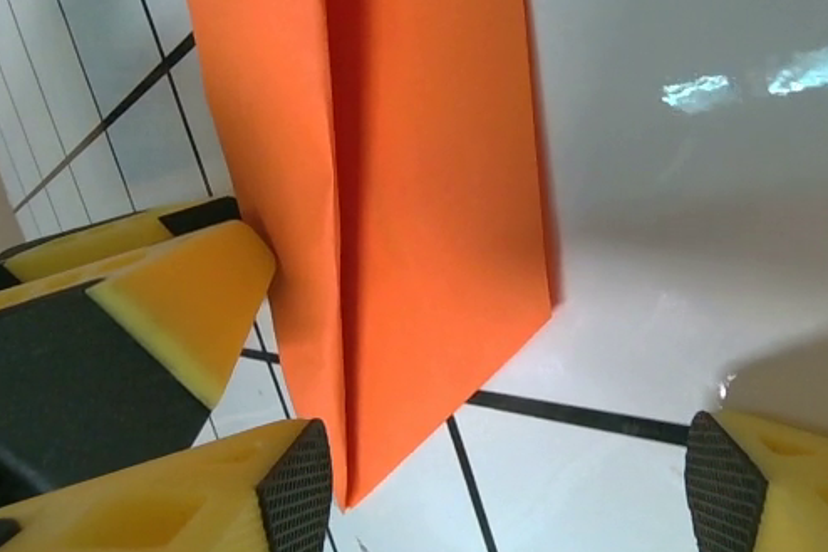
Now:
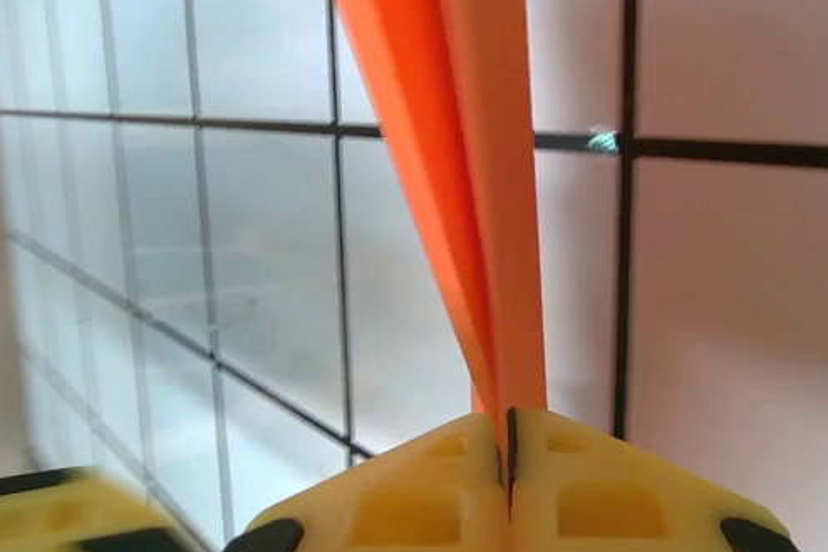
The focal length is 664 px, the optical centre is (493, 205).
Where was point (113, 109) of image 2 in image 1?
[64, 154]
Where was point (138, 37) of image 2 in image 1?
[54, 76]
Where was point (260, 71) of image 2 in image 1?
[115, 47]
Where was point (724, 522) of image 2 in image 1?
on the gripper
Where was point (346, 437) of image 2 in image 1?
[262, 351]
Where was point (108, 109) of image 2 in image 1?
[61, 156]
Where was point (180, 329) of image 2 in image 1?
hidden
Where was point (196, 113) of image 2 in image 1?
[101, 117]
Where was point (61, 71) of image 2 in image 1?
[30, 143]
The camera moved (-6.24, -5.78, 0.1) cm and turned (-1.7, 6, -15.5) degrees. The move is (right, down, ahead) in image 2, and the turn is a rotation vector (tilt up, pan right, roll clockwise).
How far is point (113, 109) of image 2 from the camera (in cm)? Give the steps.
Match in image 1: (64, 154)
Lens distortion: small
Without the rotation = (64, 154) rotated by (1.7, -6, 15.5) degrees = (-9, -2)
Disparity in x = -9 − 113 = -122 px
Pixels from centre = -9 − 493 = -502 px
Depth = (focal length × move right − pixels from centre × move ahead) ÷ disparity = (664 × (-6.24) − (-502) × 0.1) ÷ (-122) = (-4143.36 − (-50.2)) ÷ (-122) = -4093.16 ÷ (-122) = 33.6 cm
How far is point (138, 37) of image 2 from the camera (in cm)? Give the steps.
Match in image 1: (54, 76)
Lens distortion: small
Without the rotation = (54, 76) rotated by (1.7, -6, 15.5) degrees = (2, -88)
Disparity in x = 2 − 138 = -136 px
Pixels from centre = 2 − 493 = -491 px
Depth = (focal length × move right − pixels from centre × move ahead) ÷ disparity = (664 × (-6.24) − (-491) × 0.1) ÷ (-136) = (-4143.36 − (-49.1)) ÷ (-136) = -4094.26 ÷ (-136) = 30.1 cm
